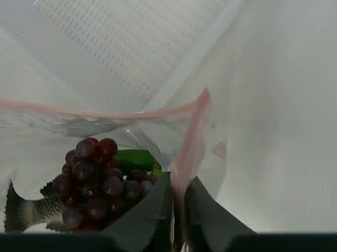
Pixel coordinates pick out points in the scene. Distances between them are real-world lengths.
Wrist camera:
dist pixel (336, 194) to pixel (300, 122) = 10.7 centimeters.
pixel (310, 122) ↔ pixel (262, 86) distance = 8.2 centimeters.
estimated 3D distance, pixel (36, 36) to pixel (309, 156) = 42.4 centimeters.
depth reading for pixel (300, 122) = 42.2 centimeters.
